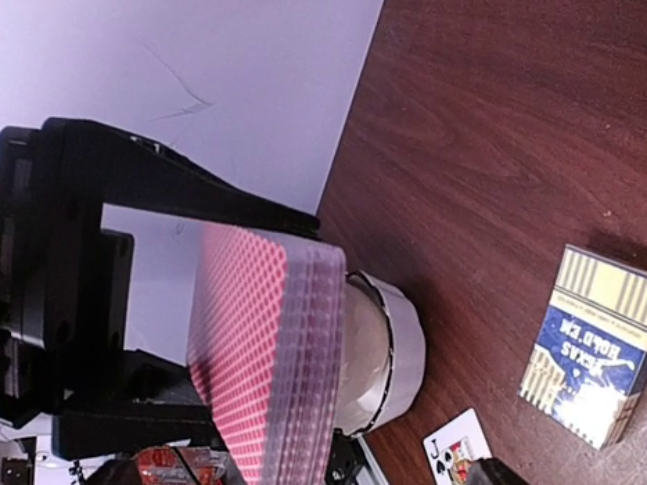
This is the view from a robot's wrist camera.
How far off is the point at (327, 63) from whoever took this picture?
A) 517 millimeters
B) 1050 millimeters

A

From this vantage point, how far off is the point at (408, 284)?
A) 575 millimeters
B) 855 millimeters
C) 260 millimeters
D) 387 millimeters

D

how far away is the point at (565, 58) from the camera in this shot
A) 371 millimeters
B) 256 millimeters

B

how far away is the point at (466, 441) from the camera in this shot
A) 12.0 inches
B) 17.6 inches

A

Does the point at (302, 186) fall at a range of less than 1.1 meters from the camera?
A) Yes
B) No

A

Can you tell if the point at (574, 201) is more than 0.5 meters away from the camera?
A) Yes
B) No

B

